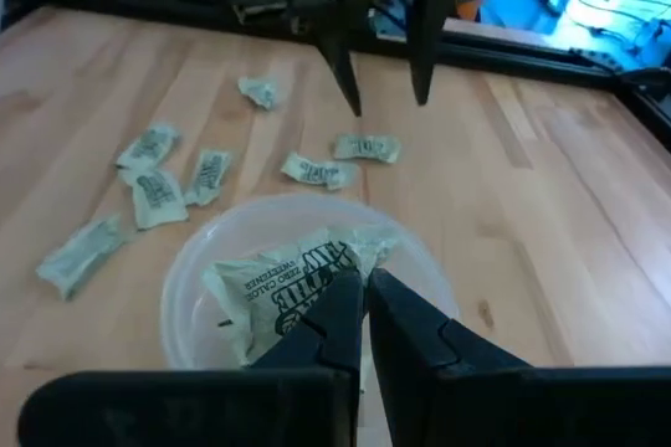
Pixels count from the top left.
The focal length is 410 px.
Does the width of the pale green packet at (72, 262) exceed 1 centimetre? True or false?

true

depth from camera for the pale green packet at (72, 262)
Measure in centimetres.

22.6 centimetres

